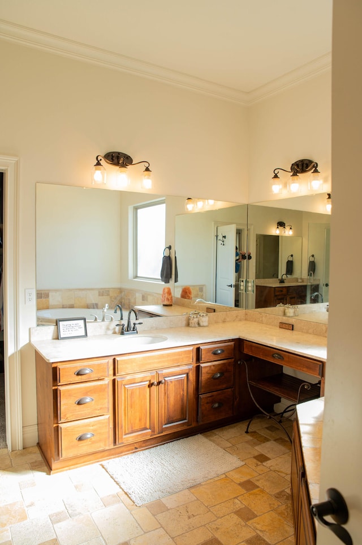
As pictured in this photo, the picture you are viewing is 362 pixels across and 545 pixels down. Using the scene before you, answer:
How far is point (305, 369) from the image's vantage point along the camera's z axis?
2631 millimetres

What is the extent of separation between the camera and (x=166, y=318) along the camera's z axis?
11.4 feet

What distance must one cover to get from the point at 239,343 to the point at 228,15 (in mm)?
2470

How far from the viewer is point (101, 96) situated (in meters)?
3.09

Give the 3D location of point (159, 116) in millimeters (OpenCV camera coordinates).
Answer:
(-193, -1417, 3393)

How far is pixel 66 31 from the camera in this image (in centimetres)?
272

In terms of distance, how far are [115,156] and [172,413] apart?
7.02 ft

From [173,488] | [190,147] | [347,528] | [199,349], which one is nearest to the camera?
[347,528]

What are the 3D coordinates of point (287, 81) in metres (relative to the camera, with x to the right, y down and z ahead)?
(0.97, -1.73, 3.40)

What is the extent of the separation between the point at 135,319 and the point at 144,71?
85.0 inches

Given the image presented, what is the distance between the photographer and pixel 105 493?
231 cm

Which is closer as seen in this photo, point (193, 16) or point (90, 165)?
point (193, 16)

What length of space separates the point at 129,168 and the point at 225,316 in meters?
1.74

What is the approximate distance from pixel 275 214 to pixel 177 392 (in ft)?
6.25

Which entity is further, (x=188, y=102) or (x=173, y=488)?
(x=188, y=102)

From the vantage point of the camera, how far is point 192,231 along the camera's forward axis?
144 inches

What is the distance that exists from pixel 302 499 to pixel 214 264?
262 cm

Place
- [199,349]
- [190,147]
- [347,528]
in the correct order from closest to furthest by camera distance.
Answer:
[347,528]
[199,349]
[190,147]

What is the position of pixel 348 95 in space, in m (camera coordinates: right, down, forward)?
(0.29, -0.31, 0.65)

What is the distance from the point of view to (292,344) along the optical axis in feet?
9.45

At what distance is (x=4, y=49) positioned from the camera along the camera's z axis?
8.87 feet

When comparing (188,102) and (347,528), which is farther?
(188,102)

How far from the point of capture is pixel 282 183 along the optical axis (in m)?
3.57
